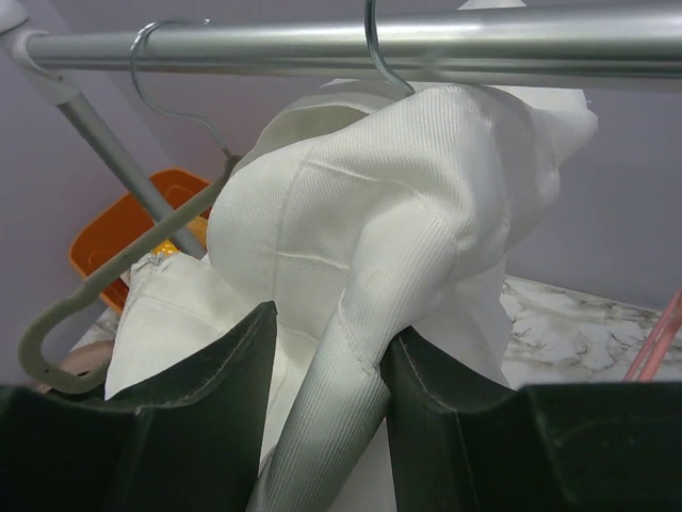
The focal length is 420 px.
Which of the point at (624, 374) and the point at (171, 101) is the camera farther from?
the point at (171, 101)
